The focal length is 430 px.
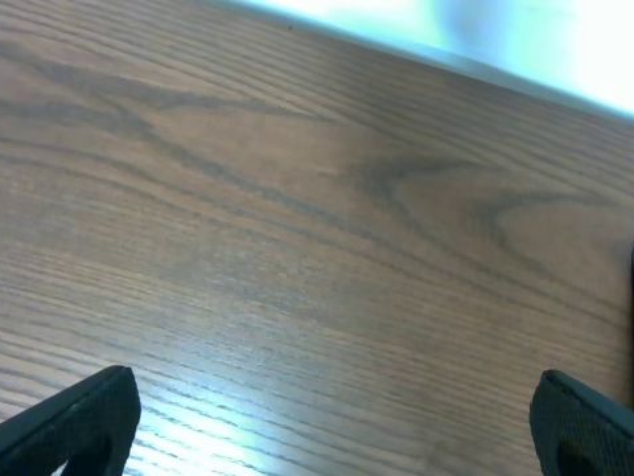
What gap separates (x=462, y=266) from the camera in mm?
314

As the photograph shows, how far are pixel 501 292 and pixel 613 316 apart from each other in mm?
88

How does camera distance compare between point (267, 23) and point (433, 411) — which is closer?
point (433, 411)

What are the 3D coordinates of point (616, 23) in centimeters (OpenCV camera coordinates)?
(24.4, -17.5, 33.7)

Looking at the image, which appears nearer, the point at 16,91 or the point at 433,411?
the point at 433,411

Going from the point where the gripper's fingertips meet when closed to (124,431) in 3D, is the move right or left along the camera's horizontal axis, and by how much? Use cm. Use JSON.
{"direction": "left", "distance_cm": 4.4}

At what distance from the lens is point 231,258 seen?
0.313m

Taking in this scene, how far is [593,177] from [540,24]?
130 millimetres

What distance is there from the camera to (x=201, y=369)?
11.96 inches

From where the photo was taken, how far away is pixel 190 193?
31.8cm

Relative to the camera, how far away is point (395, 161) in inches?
12.68

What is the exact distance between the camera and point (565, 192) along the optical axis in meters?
0.321

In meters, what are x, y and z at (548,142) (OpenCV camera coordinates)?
(0.180, -0.074, 0.325)

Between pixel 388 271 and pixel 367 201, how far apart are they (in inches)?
2.13

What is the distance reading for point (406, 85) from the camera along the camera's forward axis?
329 mm

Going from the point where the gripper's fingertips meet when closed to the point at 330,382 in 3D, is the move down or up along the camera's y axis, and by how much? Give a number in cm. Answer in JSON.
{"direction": "down", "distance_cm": 6.9}

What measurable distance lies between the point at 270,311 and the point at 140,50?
22.0cm

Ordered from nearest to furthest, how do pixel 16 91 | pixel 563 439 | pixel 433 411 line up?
pixel 563 439, pixel 433 411, pixel 16 91

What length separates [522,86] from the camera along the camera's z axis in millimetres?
332

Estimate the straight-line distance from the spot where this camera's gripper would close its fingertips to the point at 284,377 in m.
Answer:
0.220

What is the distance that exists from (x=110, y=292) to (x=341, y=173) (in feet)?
0.613

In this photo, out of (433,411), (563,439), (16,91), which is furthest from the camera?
(16,91)

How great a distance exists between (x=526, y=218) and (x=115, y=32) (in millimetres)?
343

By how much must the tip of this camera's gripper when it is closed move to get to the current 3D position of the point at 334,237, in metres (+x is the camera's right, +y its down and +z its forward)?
(0.011, -0.034, 0.220)

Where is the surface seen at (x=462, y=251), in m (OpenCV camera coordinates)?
(0.109, 0.010, 0.315)

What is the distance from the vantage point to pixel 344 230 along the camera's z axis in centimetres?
31.6

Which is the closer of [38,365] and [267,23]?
[38,365]
